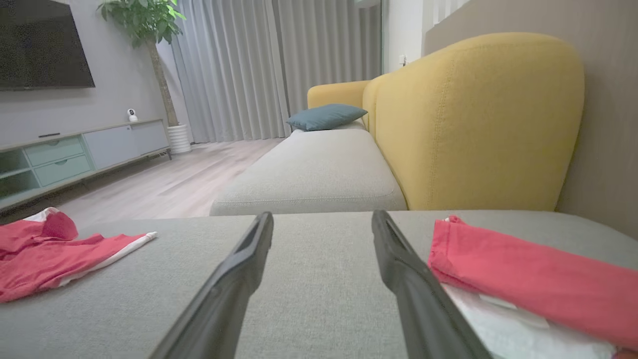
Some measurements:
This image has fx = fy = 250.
> What's the z-distance of the spot at pixel (546, 299) from the camera? I need it in cm.
20.1
> Of the two, the spot at pixel (102, 307) and the spot at pixel (505, 82), which one is farther back?
spot at pixel (505, 82)
> The spot at pixel (268, 100) from the spot at pixel (546, 299), distance? I need it in cm.
395.0
> Is the camera closer to the spot at pixel (494, 284) than to the spot at pixel (268, 100)? (yes/no)
Yes
